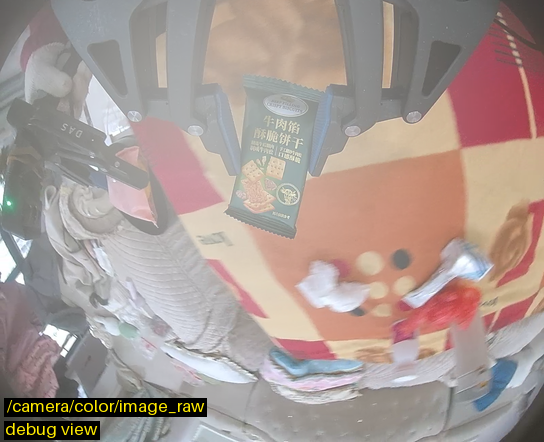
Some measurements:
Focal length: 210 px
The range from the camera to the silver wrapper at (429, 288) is 206 millimeters.
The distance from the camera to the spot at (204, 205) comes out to 253 millimeters.
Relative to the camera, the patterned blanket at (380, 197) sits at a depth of 183 millimeters.
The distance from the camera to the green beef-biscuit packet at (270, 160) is 111 millimeters.
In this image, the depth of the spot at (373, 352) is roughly 363 millimeters.
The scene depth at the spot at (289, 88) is 93 millimeters.
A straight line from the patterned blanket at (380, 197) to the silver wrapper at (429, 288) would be 150 millimeters long.
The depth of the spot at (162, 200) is 302 millimeters.
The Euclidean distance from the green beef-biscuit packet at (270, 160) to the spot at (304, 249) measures 153 millimeters.
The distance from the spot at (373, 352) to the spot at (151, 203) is 501 millimeters.
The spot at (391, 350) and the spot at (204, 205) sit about 466 millimeters from each other.
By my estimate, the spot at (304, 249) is 243 millimeters from the camera.
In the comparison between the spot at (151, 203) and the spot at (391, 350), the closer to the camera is the spot at (151, 203).
